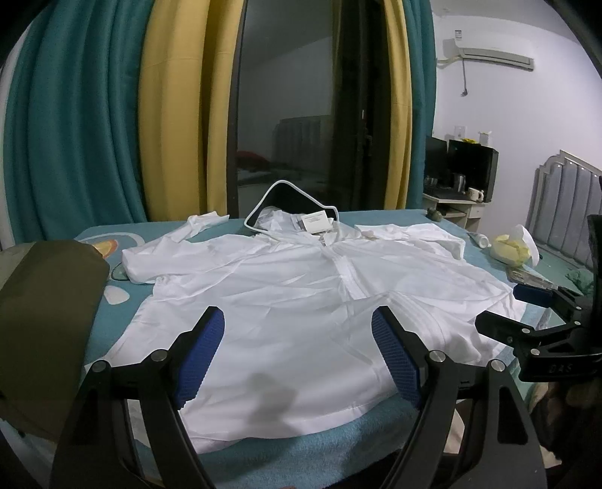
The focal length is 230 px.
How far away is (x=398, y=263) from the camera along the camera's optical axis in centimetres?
38.5

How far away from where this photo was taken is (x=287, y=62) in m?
1.033

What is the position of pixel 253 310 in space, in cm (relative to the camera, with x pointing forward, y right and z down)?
(27.3, -5.4, 7.6)

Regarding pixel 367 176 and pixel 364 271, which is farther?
pixel 367 176

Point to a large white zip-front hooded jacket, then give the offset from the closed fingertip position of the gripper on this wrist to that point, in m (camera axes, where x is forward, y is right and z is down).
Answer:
(285, 296), offset (0.171, -0.015, 0.030)

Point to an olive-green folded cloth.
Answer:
[45,320]

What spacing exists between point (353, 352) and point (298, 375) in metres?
0.049

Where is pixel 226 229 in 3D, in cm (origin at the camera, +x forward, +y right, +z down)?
(53.2, -16.8, -4.3)

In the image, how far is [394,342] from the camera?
0.083 metres

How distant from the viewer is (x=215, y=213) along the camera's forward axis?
1.923 ft

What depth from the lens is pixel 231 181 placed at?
789 mm

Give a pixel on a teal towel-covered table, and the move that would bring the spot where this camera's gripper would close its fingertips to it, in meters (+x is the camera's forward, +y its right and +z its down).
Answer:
(301,447), offset (-0.009, 0.003, 0.110)

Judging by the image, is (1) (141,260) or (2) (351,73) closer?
(1) (141,260)

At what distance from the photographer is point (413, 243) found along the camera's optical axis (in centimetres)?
46.4

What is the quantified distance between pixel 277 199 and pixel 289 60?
1.076 m

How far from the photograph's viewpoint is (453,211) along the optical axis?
50.61 inches

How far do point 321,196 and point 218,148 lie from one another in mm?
997

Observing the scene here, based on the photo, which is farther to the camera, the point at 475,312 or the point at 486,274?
the point at 486,274

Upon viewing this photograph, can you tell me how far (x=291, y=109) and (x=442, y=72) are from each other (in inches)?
63.53

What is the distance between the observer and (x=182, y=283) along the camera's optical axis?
0.305 meters
